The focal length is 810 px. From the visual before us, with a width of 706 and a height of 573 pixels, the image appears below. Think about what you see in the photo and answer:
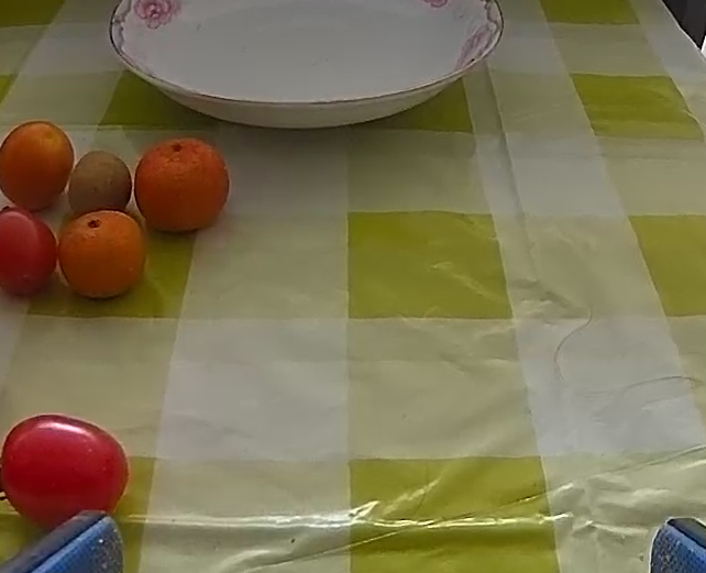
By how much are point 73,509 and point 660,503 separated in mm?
163

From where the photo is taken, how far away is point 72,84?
1.255 ft

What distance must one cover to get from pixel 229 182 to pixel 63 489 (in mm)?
140

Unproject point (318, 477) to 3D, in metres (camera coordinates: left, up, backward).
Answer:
(0.010, -0.054, -0.227)

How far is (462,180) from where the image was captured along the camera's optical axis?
33.1 centimetres

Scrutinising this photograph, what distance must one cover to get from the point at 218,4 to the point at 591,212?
230 mm

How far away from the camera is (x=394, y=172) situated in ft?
1.09

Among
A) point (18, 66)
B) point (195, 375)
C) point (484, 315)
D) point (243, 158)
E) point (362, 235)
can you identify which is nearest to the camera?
point (195, 375)

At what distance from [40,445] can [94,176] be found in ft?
0.42

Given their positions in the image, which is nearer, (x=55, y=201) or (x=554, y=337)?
(x=554, y=337)

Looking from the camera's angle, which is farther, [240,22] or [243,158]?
[240,22]

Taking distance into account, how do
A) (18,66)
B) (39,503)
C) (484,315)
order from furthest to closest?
(18,66)
(484,315)
(39,503)

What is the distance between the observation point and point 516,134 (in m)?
0.35

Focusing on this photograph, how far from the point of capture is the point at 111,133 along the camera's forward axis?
35.1 centimetres

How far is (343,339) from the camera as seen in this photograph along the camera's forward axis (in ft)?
0.88

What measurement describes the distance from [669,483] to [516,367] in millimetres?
62

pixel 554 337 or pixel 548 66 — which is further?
pixel 548 66

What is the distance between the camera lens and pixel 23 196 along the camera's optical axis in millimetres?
301

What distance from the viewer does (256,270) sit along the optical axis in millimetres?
290

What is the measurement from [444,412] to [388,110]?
13.6 centimetres

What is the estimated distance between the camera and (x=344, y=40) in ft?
1.31

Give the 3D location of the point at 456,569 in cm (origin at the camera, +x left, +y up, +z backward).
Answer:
(-2.7, -7.4, -20.5)

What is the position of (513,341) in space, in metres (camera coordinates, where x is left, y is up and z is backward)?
(-0.053, -0.018, -0.266)
